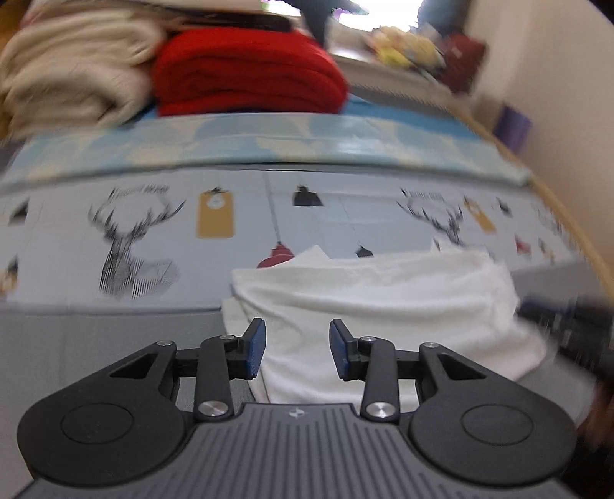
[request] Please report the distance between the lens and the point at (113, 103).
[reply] 56.7 cm
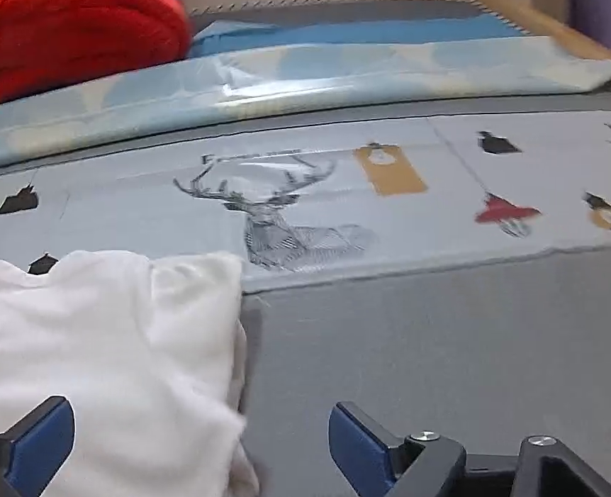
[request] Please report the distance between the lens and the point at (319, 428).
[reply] 33.0 cm
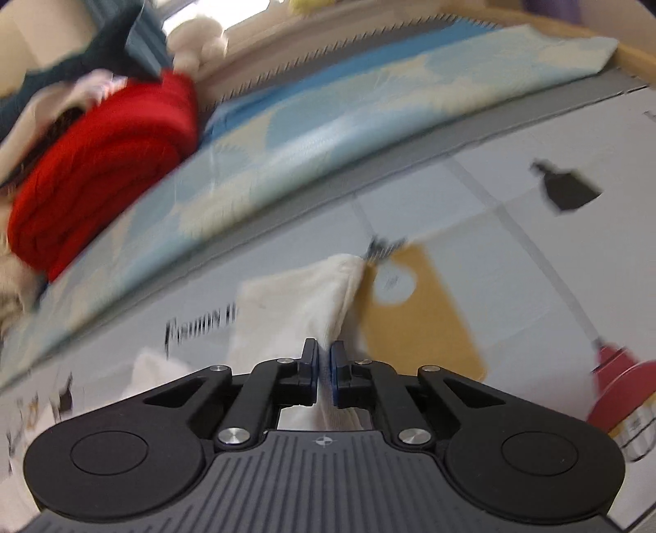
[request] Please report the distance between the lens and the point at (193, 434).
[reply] 5.4 cm
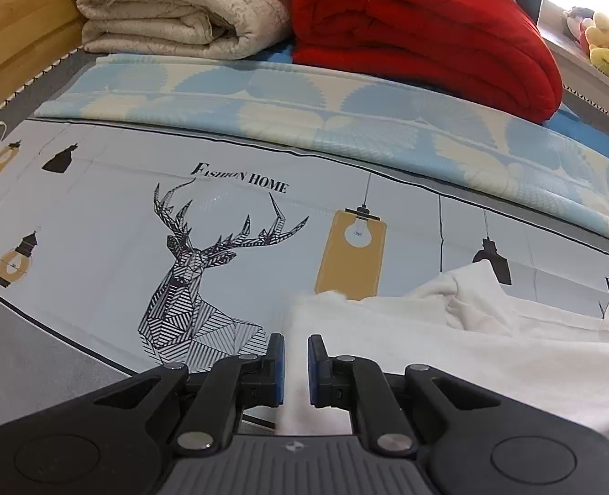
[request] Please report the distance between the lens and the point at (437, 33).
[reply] 47.5 cm
